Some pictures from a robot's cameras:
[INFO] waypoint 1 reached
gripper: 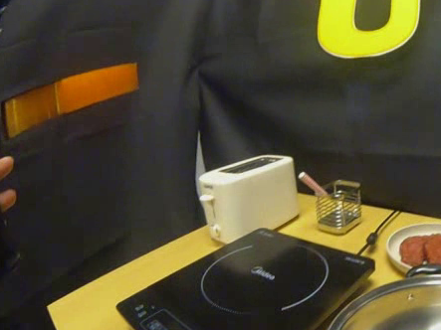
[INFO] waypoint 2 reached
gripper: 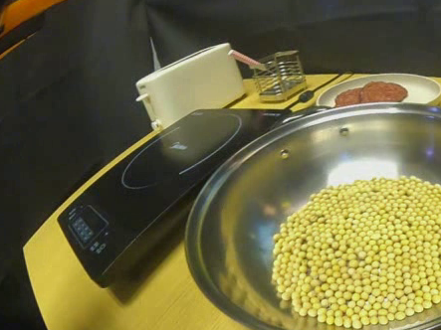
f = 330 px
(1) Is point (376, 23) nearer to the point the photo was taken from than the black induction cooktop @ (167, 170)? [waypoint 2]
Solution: No.
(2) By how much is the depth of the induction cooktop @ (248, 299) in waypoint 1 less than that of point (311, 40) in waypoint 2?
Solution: 11.8 inches.
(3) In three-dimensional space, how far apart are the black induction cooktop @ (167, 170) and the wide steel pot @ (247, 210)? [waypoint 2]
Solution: 7.3 inches.
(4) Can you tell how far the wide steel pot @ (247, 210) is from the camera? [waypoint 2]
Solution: 11.2 inches.
